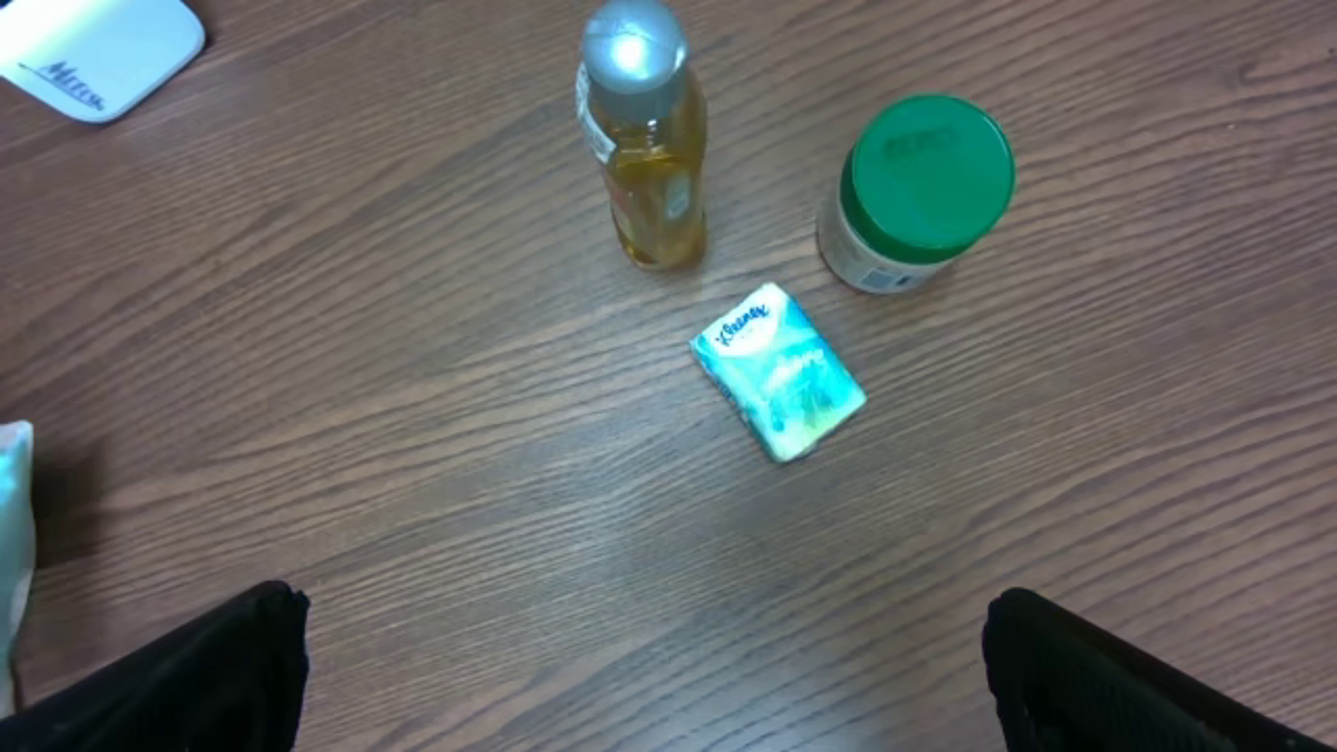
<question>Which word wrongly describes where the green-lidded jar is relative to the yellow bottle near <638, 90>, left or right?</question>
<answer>left</answer>
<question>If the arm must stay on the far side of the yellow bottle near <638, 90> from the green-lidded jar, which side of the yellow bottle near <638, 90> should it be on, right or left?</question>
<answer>left</answer>
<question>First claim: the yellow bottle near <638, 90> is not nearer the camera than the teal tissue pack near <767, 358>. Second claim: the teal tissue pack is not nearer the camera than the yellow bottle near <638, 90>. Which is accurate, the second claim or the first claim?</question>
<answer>the second claim</answer>
